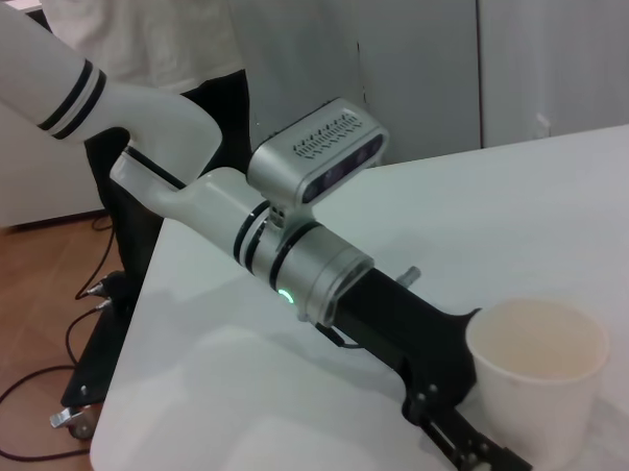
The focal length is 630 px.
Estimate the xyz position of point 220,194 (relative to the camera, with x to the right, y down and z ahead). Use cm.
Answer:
(-6.5, -2.9, 43.9)

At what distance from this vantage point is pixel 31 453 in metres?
1.531

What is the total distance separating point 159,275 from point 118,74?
59.7cm

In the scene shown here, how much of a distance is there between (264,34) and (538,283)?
1.389 m

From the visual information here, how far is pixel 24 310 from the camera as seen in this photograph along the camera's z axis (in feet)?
6.783

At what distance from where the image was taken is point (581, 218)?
24.26 inches

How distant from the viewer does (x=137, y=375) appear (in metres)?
0.505

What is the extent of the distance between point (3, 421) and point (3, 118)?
115.6 cm

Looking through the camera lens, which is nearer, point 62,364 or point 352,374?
point 352,374

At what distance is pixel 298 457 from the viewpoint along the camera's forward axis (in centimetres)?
41.2

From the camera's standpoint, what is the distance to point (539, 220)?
0.622 m

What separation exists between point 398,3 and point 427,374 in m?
1.506

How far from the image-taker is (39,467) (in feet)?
4.893

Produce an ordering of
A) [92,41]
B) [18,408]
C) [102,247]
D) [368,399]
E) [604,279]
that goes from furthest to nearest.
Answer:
[102,247], [18,408], [92,41], [604,279], [368,399]

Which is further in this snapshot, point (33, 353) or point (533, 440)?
point (33, 353)

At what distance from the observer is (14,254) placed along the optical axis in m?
2.410

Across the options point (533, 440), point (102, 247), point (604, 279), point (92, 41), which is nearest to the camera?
point (533, 440)

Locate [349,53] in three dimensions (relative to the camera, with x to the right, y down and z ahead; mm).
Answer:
(100, -512, 1784)

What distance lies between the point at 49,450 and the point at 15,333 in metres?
0.561

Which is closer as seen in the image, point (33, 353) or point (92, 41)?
point (92, 41)

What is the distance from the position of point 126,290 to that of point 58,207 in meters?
0.922

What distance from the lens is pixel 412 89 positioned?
1.839m

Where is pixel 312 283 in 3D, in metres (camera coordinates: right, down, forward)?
(-0.001, 0.031, 0.404)
